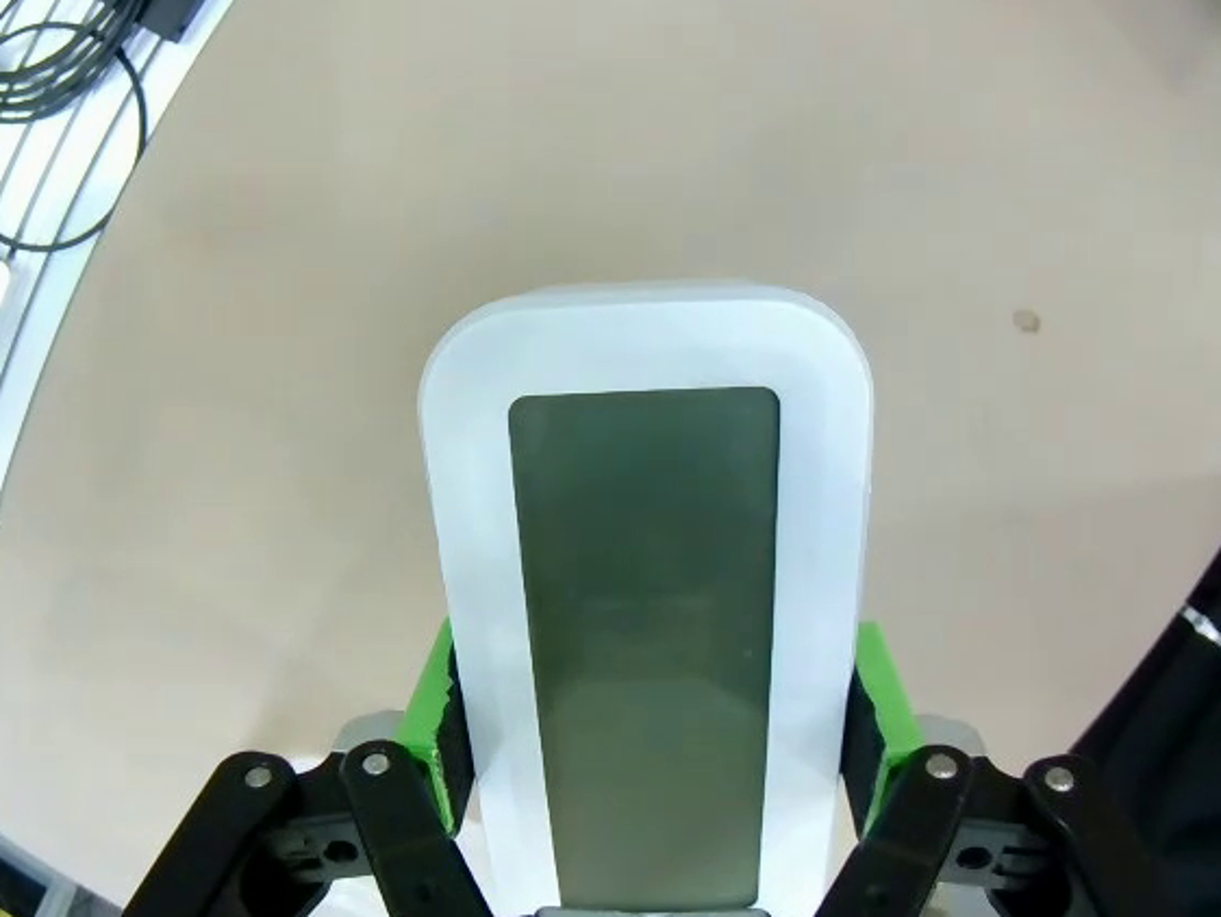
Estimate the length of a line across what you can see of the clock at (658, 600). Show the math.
Actual span ≈ 6.1 cm
Opposite edges: (449, 599), (857, 602)
Span in the image = √((857 − 449)² + (602 − 599)²) = 408 px
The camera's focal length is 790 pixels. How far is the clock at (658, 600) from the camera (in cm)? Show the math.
Distance from the camera = focal length × actual span ÷ span in the image = 790 × 6.1 ÷ 408 = 11.8 cm
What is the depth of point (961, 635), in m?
0.377
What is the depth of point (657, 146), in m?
0.291
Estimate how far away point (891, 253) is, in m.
0.314
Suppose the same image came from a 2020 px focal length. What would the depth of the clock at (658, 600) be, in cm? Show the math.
Distance from the camera = focal length × actual span ÷ span in the image = 2020 × 6.1 ÷ 408 = 30.2 cm
